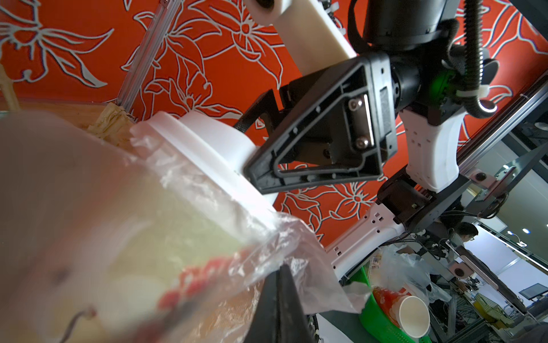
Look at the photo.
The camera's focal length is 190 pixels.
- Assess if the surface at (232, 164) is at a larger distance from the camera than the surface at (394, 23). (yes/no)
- no
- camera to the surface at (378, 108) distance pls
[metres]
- approximately 0.127 m
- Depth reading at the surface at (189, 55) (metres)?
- approximately 0.614 m
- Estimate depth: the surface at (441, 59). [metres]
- approximately 0.180 m
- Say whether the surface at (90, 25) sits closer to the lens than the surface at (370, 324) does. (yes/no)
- yes
